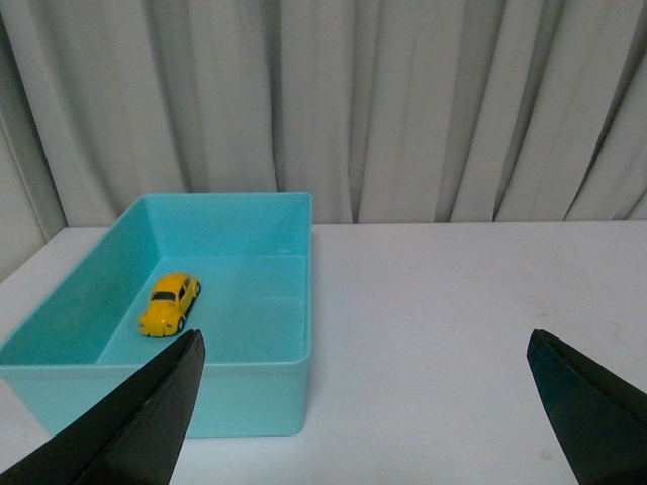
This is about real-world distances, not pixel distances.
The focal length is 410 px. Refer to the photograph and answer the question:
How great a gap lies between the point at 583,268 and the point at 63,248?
0.829 meters

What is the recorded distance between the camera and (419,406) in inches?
15.27

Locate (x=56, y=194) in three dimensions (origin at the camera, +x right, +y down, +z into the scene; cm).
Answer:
(-42.6, -8.6, 63.8)

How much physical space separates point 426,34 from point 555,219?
0.380 meters

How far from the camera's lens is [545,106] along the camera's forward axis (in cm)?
58.1

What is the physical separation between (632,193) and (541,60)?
0.287 metres

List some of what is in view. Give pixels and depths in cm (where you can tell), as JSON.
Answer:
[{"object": "matte white table", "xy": [454, 302], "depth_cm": 52.8}, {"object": "smooth turquoise rectangular plastic bin", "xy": [259, 390]}]

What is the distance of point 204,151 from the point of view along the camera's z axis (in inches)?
23.46

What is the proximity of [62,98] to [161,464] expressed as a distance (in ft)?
2.057

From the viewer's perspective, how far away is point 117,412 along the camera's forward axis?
2.78 inches

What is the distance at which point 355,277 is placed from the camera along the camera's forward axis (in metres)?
0.586

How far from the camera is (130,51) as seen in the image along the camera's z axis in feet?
1.701

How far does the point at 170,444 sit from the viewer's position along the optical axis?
3.32 inches

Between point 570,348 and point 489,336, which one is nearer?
point 570,348

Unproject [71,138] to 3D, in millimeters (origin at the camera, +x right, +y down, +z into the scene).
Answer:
(-363, -158, 576)

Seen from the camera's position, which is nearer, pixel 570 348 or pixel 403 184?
pixel 570 348

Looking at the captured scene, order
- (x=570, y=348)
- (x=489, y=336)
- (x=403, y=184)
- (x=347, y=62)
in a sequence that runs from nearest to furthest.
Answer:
1. (x=570, y=348)
2. (x=489, y=336)
3. (x=347, y=62)
4. (x=403, y=184)

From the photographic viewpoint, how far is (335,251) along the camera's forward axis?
25.71 inches
